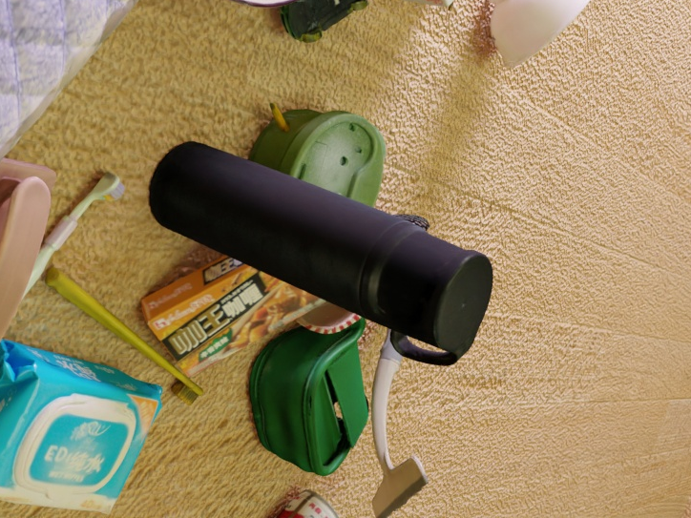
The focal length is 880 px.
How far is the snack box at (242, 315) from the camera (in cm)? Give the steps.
Edge pixels: (179, 368), (315, 296)
Real span across the view ~ 11.5 cm
Span in pixels = sqrt((315 - 179)**2 + (368 - 296)**2) = 154 px
Distance = focal length * real span / span in pixels = 880 * 11.5 / 154 = 65.7 cm
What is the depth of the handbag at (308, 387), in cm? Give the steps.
Edge pixels: (306, 328), (307, 471)
Real span across the view ~ 12.9 cm
Span in pixels = sqrt((307 - 306)**2 + (471 - 328)**2) = 143 px
Distance = focal length * real span / span in pixels = 880 * 12.9 / 143 = 79.4 cm
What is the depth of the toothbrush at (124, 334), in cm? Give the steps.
Edge pixels: (46, 270), (196, 398)
Real span across the view ~ 14.1 cm
Span in pixels = sqrt((196 - 46)**2 + (398 - 270)**2) = 197 px
Distance = focal length * real span / span in pixels = 880 * 14.1 / 197 = 63.0 cm
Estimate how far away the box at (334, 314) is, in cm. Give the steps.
Edge pixels: (424, 217), (315, 332)
Real span across the view ~ 14.1 cm
Span in pixels = sqrt((424 - 315)**2 + (332 - 217)**2) = 158 px
Distance = focal length * real span / span in pixels = 880 * 14.1 / 158 = 78.5 cm
